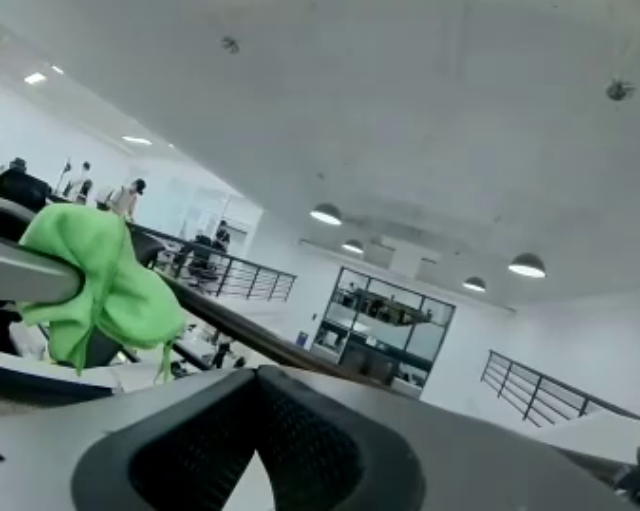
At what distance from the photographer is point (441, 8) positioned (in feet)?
6.26

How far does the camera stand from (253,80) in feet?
11.31

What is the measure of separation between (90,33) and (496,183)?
5.45m

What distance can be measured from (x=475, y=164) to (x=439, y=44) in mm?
1976

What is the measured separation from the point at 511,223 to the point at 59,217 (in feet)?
19.43

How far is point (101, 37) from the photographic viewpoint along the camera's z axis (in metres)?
1.85

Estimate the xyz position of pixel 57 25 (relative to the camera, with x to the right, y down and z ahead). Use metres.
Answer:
(-2.295, -2.113, 1.434)

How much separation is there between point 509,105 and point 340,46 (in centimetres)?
192.7

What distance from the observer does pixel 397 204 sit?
573.7 centimetres

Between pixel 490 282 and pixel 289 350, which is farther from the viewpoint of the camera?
pixel 490 282

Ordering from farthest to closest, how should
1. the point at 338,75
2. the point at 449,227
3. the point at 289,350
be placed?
the point at 449,227 → the point at 338,75 → the point at 289,350

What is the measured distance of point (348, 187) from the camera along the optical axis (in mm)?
5544

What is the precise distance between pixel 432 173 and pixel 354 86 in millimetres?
1969

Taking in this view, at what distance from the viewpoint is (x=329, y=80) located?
10.517 ft

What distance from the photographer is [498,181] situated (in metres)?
3.97

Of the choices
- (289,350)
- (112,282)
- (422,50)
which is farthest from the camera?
(422,50)

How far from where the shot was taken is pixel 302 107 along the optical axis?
384.1cm

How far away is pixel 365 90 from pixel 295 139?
1690 millimetres

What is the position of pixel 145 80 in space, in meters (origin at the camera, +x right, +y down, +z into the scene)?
(-1.942, -2.022, 2.537)

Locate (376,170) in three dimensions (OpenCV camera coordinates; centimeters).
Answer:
(100.8, -145.0, 486.8)

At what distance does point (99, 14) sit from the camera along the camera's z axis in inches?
66.77

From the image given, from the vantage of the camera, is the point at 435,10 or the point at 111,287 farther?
the point at 435,10

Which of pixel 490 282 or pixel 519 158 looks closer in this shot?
pixel 519 158
